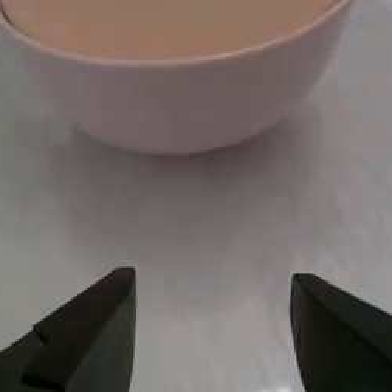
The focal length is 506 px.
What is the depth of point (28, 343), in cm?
7.1
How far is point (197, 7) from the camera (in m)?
0.204
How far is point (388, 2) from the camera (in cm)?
38.4
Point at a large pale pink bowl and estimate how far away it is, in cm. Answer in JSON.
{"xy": [180, 95], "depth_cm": 20.8}
